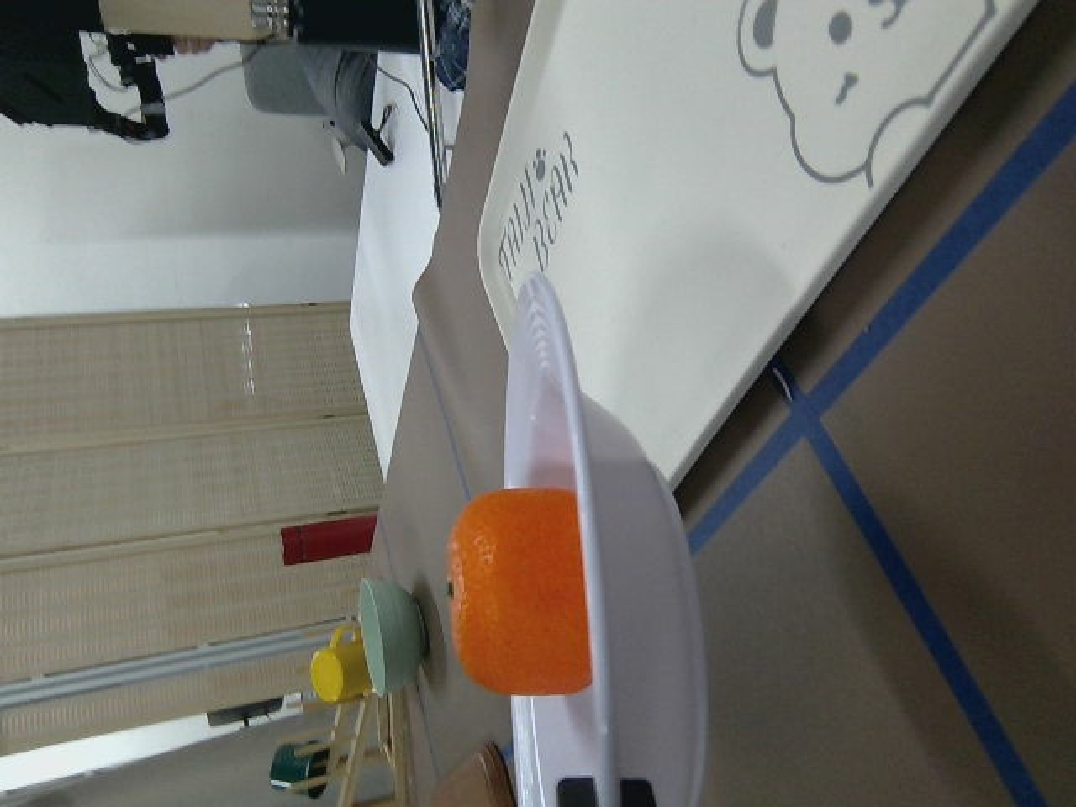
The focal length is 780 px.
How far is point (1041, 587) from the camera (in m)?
0.21
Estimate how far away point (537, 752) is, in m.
0.27
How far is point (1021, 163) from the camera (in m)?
0.20
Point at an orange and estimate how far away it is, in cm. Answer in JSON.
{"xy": [516, 589], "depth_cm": 18.0}
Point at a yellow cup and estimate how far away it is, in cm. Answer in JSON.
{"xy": [338, 664], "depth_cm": 99.6}
